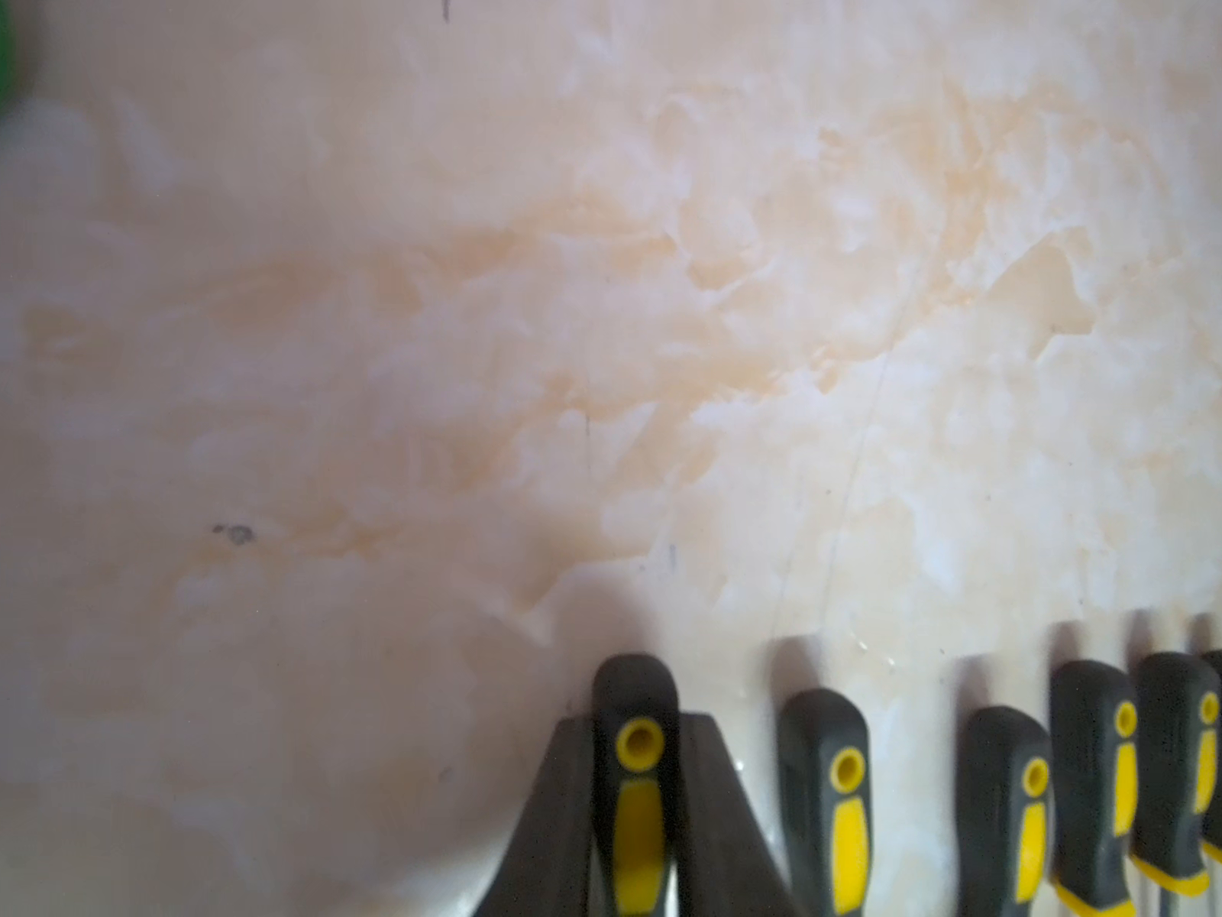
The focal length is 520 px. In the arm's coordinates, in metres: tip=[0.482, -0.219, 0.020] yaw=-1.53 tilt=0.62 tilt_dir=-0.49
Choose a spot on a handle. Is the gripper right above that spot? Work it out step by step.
Handle: pixel (1003, 772)
Going straight down, the gripper lands at: (632, 743)
Offset right in the image ~ 0.090 m
Offset up in the image ~ -0.019 m
Image right, in the arm's axes = (cos(yaw), sin(yaw)) = (cos(-1.53), sin(-1.53)) = (0.041, -0.999)
Image up, in the arm's axes = (-sin(yaw), cos(yaw)) = (0.999, 0.041)
Move = offset right * image right + offset up * image up = 0.090 * (0.041, -0.999) + (-0.019) * (0.999, 0.041) = (-0.015, -0.091) m
New position = tip + move = (0.482, -0.219) + (-0.015, -0.091) = (0.467, -0.310) m
Length of the move = sqrt((-0.015)**2 + (-0.091)**2) = 0.092 m
Lined up (within 0.02 m)? 0.092 >= 0.02, so no
